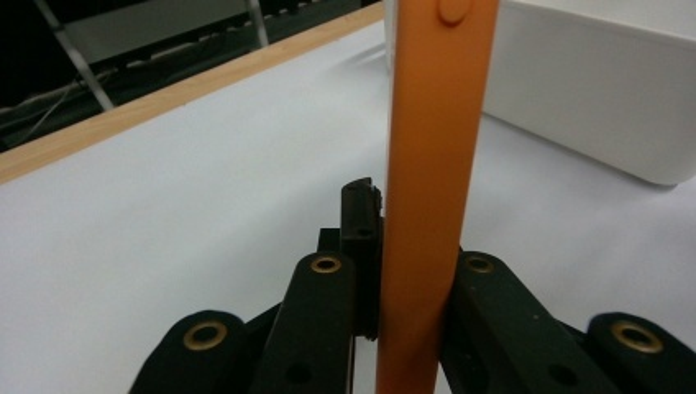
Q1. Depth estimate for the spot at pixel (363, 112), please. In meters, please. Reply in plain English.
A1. Estimated at 0.328 m.

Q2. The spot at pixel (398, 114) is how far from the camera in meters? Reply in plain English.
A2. That's 0.057 m.

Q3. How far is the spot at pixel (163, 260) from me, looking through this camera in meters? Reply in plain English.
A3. That's 0.228 m.

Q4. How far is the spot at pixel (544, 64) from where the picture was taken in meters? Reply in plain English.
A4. Maybe 0.243 m.

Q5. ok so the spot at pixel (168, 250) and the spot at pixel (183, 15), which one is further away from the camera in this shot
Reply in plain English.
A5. It's the spot at pixel (183, 15).

